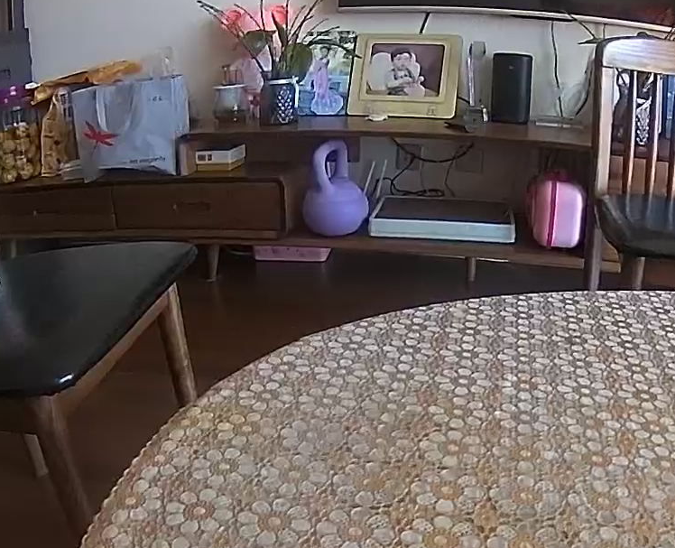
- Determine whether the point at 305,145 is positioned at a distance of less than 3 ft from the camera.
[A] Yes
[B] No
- B
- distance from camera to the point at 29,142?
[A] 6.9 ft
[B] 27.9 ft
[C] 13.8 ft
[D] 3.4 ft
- A
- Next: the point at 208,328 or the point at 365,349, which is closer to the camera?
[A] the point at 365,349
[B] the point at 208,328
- A
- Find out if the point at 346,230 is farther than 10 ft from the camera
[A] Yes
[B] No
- B
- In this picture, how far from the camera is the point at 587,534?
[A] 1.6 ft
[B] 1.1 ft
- B
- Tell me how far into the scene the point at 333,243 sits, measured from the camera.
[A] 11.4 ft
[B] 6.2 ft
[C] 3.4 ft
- B
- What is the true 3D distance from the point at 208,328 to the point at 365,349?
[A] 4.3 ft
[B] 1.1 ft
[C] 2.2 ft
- A
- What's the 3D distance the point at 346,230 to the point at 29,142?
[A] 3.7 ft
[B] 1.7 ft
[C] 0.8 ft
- A
